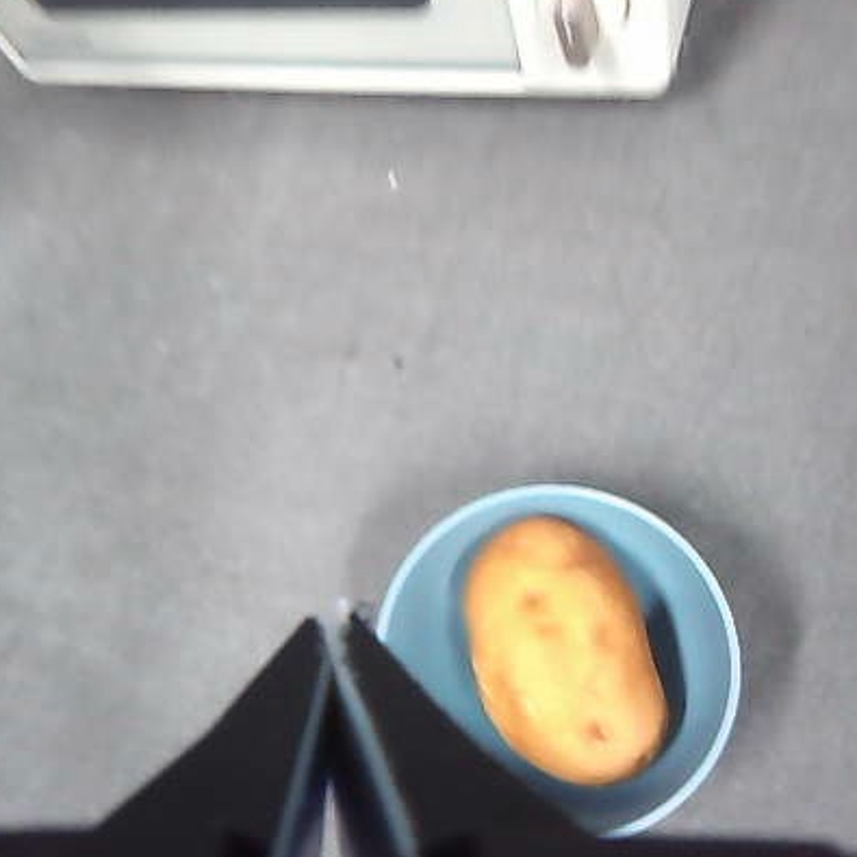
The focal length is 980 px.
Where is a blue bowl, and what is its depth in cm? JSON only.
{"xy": [710, 654], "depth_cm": 33.1}
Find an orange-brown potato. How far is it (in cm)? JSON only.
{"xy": [563, 647], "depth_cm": 32.7}
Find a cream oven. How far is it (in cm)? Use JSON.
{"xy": [278, 1], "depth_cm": 45.8}
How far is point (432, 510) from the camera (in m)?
0.424
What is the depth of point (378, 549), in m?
0.426
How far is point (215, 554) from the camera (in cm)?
44.9
